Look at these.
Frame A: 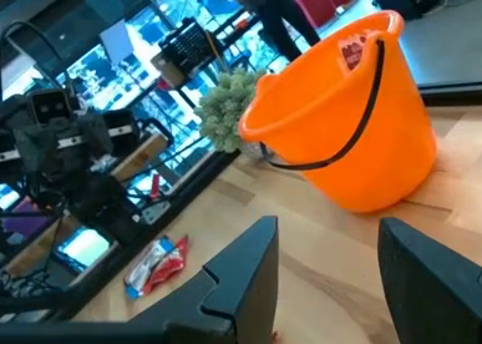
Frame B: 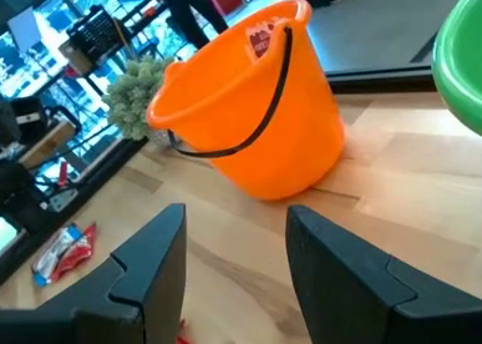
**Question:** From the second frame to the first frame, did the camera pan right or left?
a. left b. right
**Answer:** a.

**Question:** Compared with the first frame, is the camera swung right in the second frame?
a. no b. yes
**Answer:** b.

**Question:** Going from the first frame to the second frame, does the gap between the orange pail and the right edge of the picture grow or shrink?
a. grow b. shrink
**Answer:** a.

